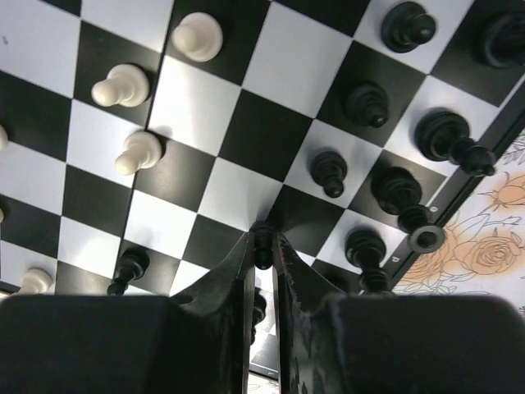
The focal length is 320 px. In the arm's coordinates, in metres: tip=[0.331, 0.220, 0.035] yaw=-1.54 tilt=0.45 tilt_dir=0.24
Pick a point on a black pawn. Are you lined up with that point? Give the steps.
Black pawn: pixel (262, 246)
Going straight down, the gripper lands at: (261, 242)
Error right in the image ~ 0.001 m
Error up in the image ~ 0.000 m
Image right, in the arm's axes = (cos(yaw), sin(yaw)) = (cos(-1.54), sin(-1.54)) = (0.031, -1.000)
Image up, in the arm's axes = (-sin(yaw), cos(yaw)) = (1.000, 0.031)
Move = error right * image right + error up * image up = 0.001 * (0.031, -1.000) + 0.000 * (1.000, 0.031) = (0.000, -0.001) m
Goal = tip + move = (0.331, 0.220) + (0.000, -0.001) = (0.331, 0.219) m
Length of the move = sqrt(0.000**2 + (-0.001)**2) = 0.001 m
Lined up (within 0.02 m)? 0.001 < 0.02, so yes
